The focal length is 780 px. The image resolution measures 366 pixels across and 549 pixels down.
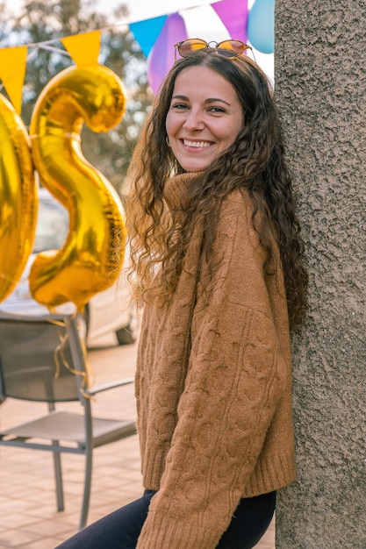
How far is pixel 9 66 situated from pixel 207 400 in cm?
294

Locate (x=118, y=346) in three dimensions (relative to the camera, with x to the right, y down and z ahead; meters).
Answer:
(-0.83, 0.93, 9.92)

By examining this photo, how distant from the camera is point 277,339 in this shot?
175cm

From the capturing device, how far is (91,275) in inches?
147

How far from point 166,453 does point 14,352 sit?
238cm

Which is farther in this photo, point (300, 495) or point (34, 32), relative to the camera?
point (34, 32)

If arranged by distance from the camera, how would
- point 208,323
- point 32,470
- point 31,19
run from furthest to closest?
point 31,19
point 32,470
point 208,323

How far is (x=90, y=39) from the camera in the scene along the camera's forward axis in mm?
3861

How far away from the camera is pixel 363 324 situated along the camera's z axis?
1.79 m

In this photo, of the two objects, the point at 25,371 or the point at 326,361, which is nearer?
the point at 326,361

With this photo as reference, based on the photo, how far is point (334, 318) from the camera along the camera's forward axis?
6.02 feet

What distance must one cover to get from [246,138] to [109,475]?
128 inches

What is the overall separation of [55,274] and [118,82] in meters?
0.98

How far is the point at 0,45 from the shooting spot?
1695cm

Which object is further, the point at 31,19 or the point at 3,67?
the point at 31,19

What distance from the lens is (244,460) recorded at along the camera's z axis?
1.70 meters

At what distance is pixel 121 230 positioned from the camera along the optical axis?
3771 mm

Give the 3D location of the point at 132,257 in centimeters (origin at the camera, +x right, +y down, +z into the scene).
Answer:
(-13, -5, 207)

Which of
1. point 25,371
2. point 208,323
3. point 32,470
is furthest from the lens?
point 32,470

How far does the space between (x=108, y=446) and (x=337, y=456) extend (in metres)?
3.67

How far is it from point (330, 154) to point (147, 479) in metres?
0.87

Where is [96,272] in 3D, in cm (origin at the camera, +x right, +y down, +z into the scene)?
(-42, -1, 371)

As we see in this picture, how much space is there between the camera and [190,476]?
166cm
